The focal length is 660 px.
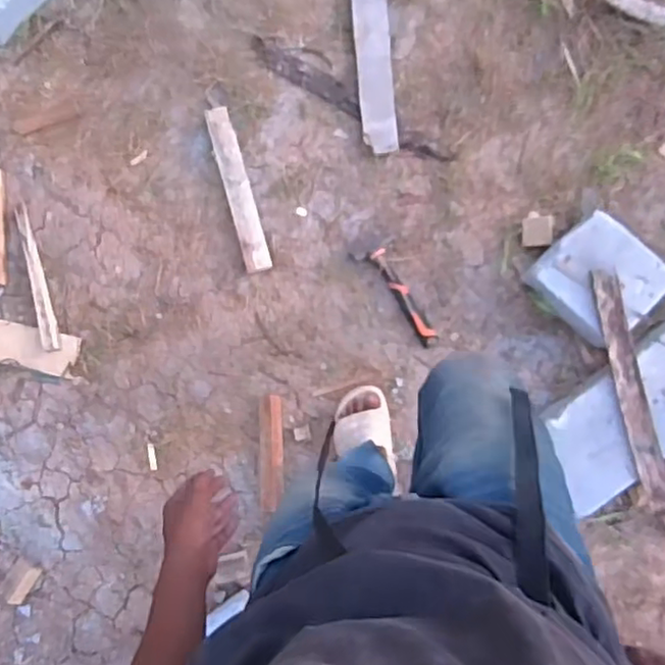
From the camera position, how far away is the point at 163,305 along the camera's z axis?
1517mm

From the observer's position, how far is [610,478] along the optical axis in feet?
4.43

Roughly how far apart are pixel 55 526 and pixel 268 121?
1044 mm

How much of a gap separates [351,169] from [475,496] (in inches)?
39.90

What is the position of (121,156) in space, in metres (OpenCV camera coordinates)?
(-0.487, -0.407, 1.519)

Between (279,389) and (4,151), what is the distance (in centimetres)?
85.4

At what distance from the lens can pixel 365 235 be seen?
150.3 centimetres

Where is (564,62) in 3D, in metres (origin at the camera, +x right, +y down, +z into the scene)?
(0.513, -0.597, 1.487)

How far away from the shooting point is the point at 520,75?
59.13 inches

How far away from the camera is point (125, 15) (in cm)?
153.8

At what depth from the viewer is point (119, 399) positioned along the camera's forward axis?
151.3 centimetres

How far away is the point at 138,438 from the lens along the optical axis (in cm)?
150.8

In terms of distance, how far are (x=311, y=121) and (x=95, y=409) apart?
0.83 m

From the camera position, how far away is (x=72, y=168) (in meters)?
1.51

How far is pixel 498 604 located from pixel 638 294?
3.582 ft

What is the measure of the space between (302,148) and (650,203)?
776mm

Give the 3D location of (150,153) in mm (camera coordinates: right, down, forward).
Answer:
(-421, -413, 1519)

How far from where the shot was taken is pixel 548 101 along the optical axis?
1.50 metres
